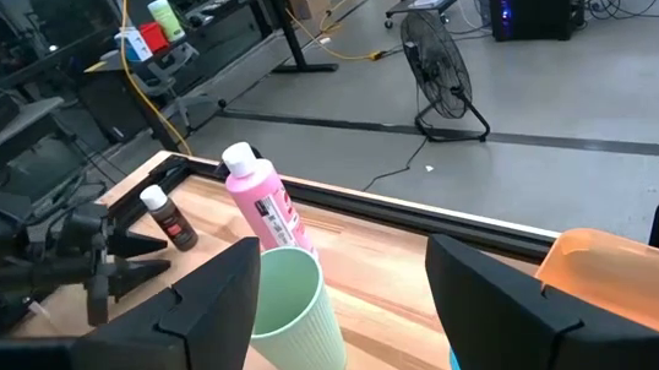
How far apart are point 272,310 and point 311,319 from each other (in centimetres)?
7.8

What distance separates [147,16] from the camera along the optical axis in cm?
222.5

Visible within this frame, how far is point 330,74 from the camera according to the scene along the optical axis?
3181mm

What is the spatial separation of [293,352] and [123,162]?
3.39 metres

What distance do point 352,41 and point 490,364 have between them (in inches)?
147.63

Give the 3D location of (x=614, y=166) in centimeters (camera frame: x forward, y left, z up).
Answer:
(154.5, -108.2, 7.2)

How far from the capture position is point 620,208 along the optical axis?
138.9 cm

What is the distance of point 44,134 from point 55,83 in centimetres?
300.0

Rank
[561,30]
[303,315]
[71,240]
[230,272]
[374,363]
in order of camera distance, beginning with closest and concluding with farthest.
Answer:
[230,272] < [303,315] < [374,363] < [71,240] < [561,30]

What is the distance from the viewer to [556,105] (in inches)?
76.44

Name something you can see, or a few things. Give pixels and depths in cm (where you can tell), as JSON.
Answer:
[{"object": "cup", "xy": [295, 310]}, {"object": "pink bottle", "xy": [259, 199], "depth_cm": 37.2}]

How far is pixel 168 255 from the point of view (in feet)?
1.83

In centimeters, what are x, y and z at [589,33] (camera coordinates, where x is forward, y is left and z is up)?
(236.2, -152.2, 88.7)

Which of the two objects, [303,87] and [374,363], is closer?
[374,363]

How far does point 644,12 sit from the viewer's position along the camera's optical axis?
7.662 ft

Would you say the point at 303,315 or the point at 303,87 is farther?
the point at 303,87

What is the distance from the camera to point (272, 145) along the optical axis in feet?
8.47

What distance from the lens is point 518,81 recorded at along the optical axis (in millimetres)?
2211
